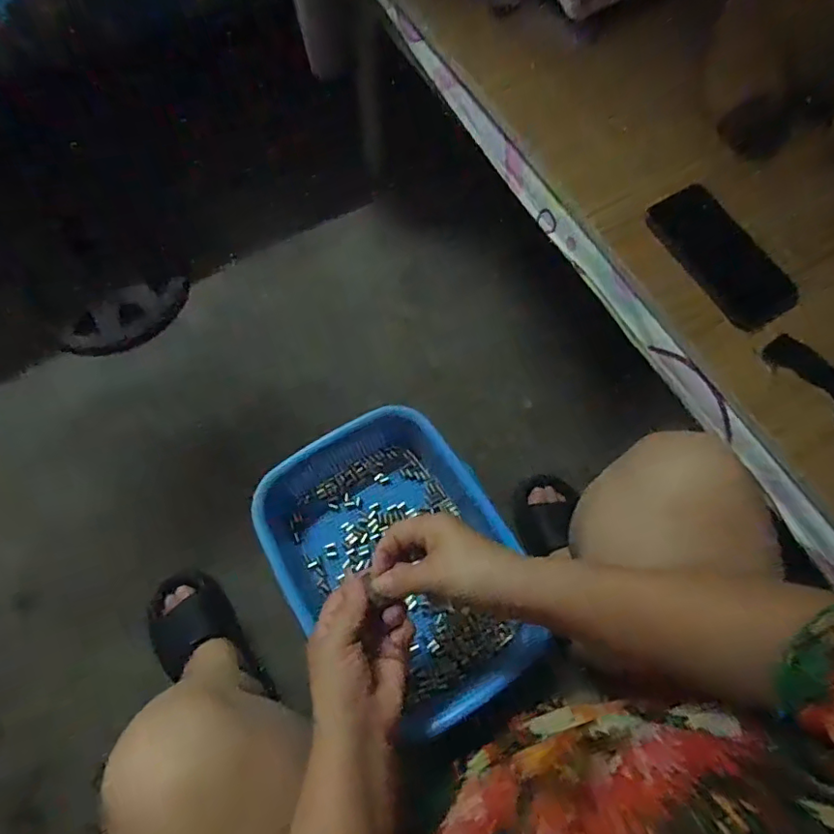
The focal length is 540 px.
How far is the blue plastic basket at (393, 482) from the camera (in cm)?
55.1
